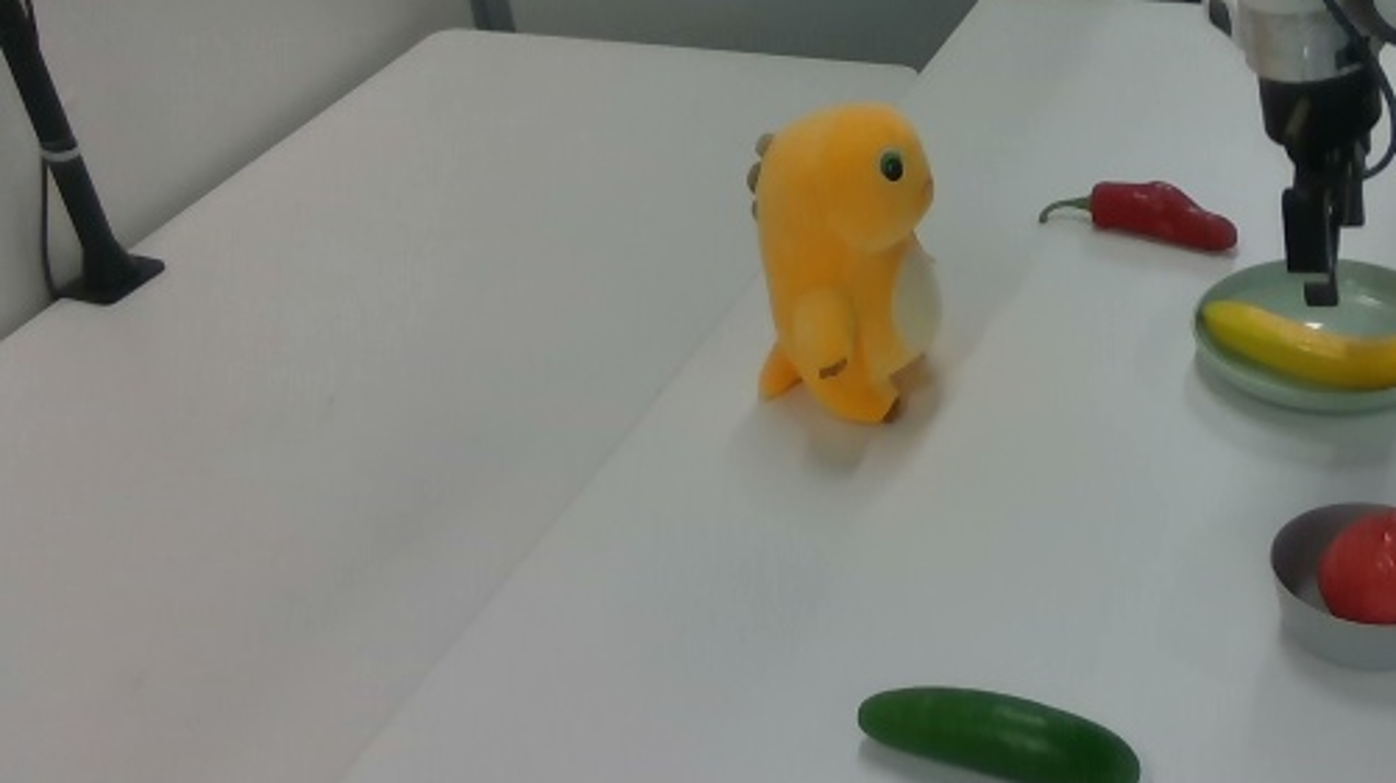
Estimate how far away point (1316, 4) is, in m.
1.016
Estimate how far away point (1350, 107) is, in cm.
107.0
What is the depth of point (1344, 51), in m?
1.037
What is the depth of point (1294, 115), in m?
1.079
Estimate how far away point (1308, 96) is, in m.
1.078
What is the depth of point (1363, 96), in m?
1.070
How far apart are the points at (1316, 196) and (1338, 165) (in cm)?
5.0
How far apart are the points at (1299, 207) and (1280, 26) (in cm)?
11.8
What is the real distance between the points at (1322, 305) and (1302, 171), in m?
0.102
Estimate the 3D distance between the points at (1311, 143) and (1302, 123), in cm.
1.5
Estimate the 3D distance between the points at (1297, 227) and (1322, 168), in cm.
4.1
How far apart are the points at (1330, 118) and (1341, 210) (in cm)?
6.9
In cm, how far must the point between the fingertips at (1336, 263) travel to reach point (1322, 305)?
4.9
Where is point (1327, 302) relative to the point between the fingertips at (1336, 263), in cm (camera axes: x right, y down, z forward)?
-1.7, 3.1, -4.4
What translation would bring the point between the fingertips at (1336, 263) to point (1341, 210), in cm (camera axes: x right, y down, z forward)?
-1.6, -2.7, -7.3
